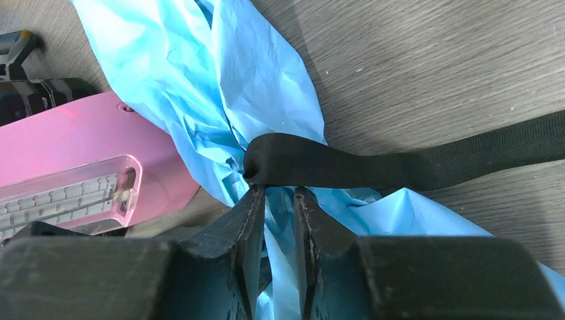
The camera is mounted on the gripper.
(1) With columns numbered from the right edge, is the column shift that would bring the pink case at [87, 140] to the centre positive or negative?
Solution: Negative
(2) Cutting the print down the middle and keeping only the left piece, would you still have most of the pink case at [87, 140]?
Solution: Yes
